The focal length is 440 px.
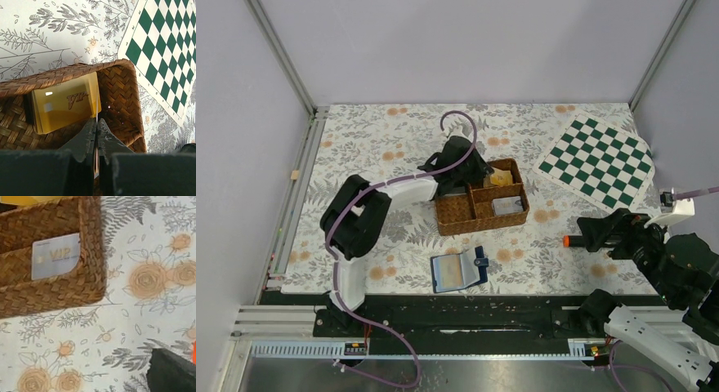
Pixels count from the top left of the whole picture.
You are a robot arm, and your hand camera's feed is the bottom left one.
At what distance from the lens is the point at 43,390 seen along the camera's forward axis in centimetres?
48.3

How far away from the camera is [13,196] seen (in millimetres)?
507

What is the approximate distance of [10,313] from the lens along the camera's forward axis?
51.3 centimetres

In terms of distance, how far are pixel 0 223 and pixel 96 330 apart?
0.167 m

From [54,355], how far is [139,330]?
9.9cm

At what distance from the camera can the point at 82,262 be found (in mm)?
443

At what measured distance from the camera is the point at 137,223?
0.532 meters

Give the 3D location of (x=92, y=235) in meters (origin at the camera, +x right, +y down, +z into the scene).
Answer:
(-0.009, -0.063, 0.482)

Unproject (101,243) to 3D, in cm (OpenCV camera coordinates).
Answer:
(0.1, -5.8, 51.6)

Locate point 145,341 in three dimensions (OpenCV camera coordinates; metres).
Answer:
(0.047, 0.050, 0.473)

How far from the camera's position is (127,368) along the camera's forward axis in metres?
0.467

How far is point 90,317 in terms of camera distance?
50.1 cm

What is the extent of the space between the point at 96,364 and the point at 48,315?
85 millimetres

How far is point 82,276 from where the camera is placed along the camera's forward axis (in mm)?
453

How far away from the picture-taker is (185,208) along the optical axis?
523 mm

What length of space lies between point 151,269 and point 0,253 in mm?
198
